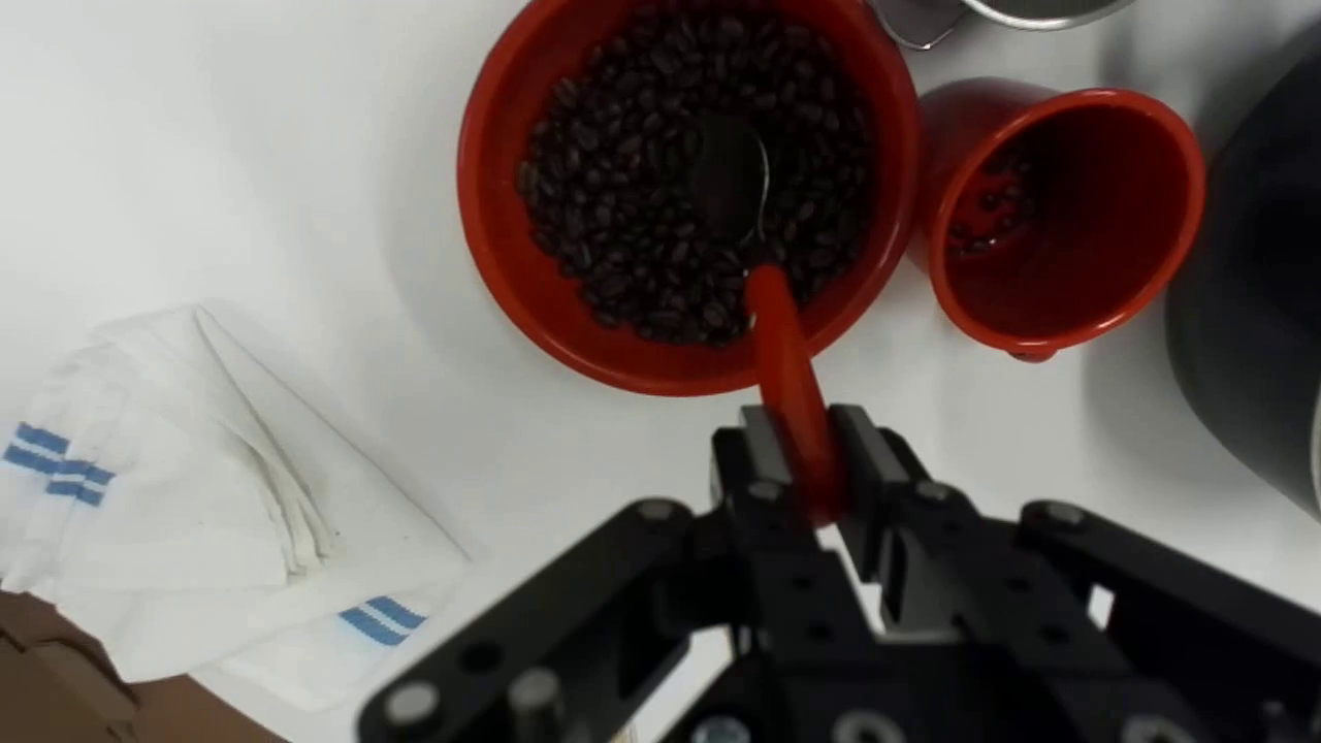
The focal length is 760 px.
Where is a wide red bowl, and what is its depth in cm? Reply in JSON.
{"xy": [662, 373], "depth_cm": 29.6}
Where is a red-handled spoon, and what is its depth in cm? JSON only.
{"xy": [781, 330], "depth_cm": 18.2}
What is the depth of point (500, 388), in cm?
35.8
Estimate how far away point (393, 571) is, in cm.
39.3
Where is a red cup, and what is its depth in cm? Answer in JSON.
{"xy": [1124, 196], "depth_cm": 26.8}
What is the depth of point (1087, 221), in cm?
28.7
